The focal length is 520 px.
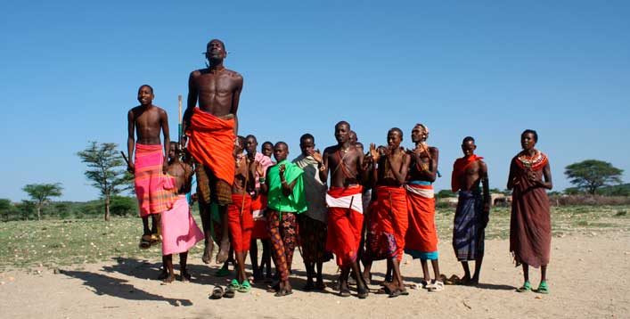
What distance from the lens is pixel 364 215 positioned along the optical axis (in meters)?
8.29

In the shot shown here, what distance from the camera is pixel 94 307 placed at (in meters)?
6.24

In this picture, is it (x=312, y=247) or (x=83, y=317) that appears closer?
(x=83, y=317)

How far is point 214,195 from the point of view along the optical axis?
634 centimetres

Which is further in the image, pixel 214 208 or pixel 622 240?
pixel 622 240

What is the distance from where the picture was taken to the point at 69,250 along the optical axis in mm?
11914

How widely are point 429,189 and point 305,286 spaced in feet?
7.50

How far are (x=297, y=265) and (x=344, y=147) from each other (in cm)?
380

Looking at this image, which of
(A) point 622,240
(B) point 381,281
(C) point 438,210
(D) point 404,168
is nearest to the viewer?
(D) point 404,168

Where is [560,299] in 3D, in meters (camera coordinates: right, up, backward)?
(3.17, -1.81, -6.74)

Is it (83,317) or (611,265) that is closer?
(83,317)

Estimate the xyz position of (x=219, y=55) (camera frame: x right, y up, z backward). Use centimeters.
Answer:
(-117, 128, -643)

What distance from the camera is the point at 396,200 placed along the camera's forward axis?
7129mm

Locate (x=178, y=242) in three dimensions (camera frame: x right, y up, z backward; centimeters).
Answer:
(-209, -128, -802)

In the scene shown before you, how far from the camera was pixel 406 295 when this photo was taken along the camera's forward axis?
6930 millimetres

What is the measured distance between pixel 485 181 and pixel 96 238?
460 inches

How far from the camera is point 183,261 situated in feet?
26.6

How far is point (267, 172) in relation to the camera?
24.9 ft

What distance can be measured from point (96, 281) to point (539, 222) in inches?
262

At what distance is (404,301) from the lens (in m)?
6.59

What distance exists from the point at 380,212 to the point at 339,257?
2.78 ft

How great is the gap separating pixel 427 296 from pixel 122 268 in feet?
18.1

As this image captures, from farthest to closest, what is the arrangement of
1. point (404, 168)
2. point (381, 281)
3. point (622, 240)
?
point (622, 240) → point (381, 281) → point (404, 168)
